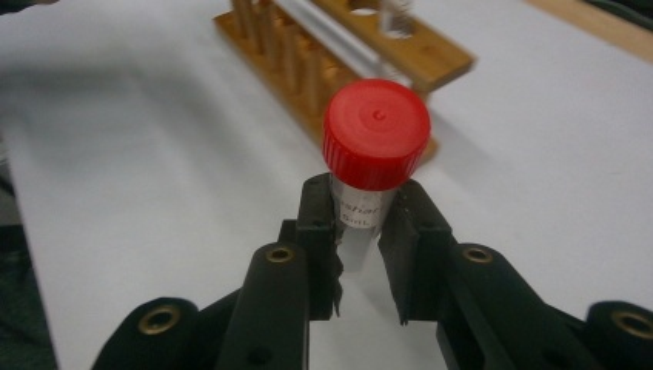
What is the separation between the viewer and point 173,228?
21.6 cm

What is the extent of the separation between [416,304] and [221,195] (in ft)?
0.59

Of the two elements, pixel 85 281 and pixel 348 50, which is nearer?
pixel 85 281

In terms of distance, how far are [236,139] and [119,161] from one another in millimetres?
86

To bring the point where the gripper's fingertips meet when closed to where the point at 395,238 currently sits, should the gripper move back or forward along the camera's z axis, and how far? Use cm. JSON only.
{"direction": "back", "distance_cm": 2.7}

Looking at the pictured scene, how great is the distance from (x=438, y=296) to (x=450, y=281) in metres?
0.01

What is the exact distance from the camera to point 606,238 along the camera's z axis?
0.699ft

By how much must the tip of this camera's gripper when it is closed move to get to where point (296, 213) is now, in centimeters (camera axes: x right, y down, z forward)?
(-2.8, 1.3, 11.0)

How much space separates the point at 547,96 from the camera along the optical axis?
286mm

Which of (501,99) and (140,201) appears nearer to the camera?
(140,201)

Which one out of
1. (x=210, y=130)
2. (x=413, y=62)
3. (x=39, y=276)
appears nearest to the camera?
(x=413, y=62)

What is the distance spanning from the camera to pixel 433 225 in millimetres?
74

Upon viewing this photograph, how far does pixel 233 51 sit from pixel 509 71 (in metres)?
0.26

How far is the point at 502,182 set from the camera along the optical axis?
0.24 m

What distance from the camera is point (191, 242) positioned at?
21.0cm

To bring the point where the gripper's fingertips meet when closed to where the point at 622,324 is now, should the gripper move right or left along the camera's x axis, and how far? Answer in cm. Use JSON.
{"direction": "right", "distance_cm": 3.9}

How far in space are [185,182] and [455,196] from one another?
18.8 cm

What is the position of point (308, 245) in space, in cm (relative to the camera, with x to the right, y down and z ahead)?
(-0.4, 1.3, 7.4)

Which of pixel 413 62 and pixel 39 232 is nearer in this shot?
pixel 413 62

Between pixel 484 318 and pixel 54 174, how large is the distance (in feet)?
0.94

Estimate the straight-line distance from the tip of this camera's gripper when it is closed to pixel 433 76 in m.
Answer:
0.10

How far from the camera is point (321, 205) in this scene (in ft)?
0.27

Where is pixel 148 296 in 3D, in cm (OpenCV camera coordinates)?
(-10.2, 6.4, 19.1)

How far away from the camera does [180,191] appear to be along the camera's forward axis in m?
0.23

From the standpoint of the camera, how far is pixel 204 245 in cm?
20.9

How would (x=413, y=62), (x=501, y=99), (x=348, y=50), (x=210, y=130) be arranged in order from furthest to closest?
(x=348, y=50), (x=501, y=99), (x=210, y=130), (x=413, y=62)

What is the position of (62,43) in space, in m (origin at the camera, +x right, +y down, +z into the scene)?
(-0.258, -0.138, 0.325)
